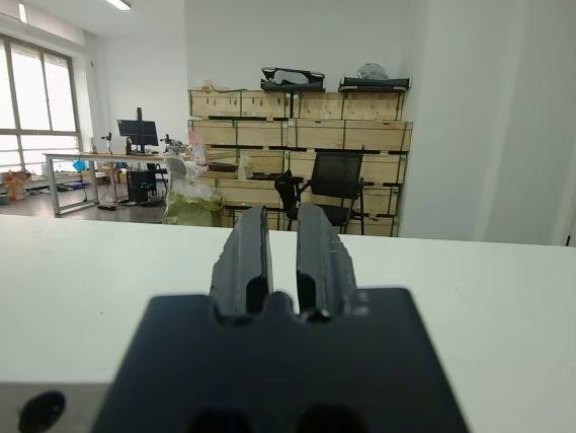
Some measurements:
Guess how far the surface at x=499, y=214 is from the lens.
The surface at x=499, y=214 sits about 7.4 feet away.
What's the distance to the surface at x=574, y=321 from the camera position?
It's about 1.1 feet away.
how far the surface at x=499, y=214 from the surface at x=333, y=84
They're about 5.8 feet apart.
is the surface at x=267, y=33 behind the surface at x=453, y=129 depth-wise
Yes
Give me the depth of the surface at x=389, y=18.
Roughly 8.9 feet.
How far into the scene is the surface at x=333, y=84, counting from the camera?
About 9.3 feet from the camera.
